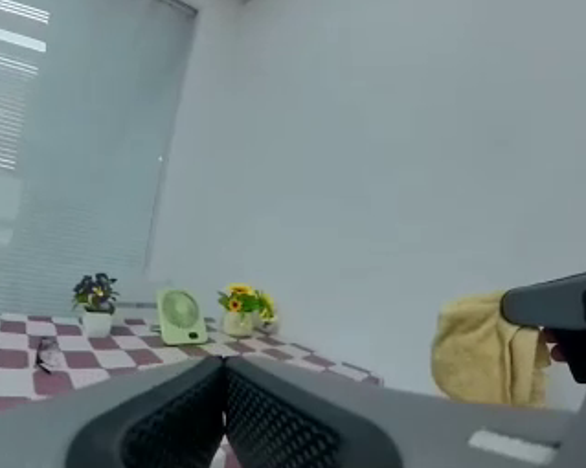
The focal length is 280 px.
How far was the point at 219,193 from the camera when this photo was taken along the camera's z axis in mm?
1234

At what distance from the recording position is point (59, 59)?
0.739m

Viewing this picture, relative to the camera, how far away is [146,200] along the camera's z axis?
1.081m

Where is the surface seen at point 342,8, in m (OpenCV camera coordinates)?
(0.247, -0.898, 0.953)

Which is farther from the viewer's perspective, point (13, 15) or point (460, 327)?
point (13, 15)

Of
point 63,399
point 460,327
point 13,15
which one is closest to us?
point 63,399

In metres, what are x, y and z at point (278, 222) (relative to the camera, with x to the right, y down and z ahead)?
(-0.051, -0.039, 0.991)

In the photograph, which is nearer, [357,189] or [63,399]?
[63,399]

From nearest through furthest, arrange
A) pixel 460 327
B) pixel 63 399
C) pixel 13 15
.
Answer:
pixel 63 399 → pixel 460 327 → pixel 13 15

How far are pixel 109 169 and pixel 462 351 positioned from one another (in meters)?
1.200

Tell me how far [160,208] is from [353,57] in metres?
0.980

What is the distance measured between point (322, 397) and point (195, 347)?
2.157 ft

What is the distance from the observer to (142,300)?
1049 mm

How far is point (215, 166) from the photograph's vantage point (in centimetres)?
130.1

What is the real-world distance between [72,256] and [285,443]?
1.137 m

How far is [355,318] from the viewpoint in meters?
0.763

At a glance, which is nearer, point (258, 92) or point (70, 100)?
point (70, 100)

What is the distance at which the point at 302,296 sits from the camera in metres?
0.881

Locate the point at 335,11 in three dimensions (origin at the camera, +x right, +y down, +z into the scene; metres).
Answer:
(0.219, -0.898, 0.973)

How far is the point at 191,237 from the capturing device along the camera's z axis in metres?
1.243

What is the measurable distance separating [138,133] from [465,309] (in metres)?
1.255

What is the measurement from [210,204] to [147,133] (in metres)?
0.445

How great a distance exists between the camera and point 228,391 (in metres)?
0.097
